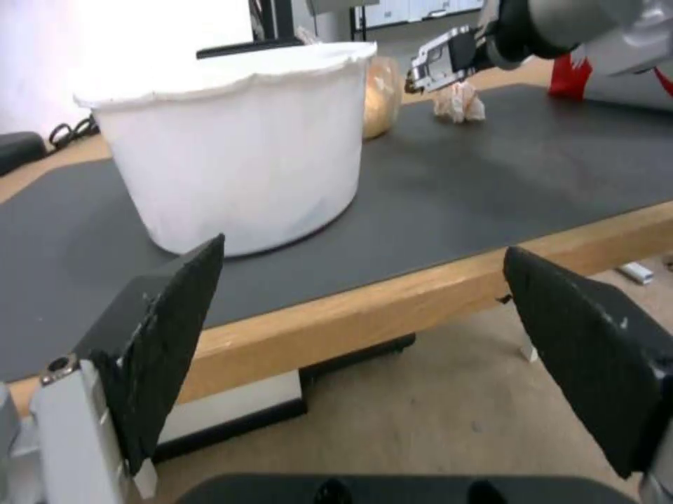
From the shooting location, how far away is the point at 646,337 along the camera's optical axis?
7.4cm

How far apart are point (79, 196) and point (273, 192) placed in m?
0.289

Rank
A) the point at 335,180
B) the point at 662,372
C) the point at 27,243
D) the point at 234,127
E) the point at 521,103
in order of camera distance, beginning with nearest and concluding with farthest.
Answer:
the point at 662,372, the point at 234,127, the point at 335,180, the point at 27,243, the point at 521,103

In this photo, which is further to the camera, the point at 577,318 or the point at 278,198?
the point at 278,198

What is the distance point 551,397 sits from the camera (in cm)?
106.4

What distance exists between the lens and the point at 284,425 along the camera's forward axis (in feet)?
3.628

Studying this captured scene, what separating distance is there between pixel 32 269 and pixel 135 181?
11.1 centimetres

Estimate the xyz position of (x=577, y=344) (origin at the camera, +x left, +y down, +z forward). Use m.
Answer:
(-0.062, 0.018, 0.087)

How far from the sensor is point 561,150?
336mm

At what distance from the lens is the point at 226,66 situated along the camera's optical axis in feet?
1.208

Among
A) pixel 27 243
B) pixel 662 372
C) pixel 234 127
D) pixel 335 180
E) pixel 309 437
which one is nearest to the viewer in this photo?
pixel 662 372

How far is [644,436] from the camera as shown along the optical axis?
0.233 feet

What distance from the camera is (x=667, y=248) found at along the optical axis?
0.778ft

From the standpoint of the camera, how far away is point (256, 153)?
20.2 cm

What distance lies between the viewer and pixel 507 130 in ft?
1.334

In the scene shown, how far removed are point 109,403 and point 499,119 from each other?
19.11 inches

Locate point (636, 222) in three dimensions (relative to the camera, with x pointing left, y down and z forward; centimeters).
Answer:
(-20.3, -1.4, 22.8)

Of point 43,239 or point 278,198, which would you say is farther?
point 43,239

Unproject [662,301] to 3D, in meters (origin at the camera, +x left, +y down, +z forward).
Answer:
(-1.279, 0.152, 1.316)

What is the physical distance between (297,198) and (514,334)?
1297 millimetres

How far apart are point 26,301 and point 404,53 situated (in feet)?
10.790

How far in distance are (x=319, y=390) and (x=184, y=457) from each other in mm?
459

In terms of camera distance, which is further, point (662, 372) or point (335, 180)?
point (335, 180)
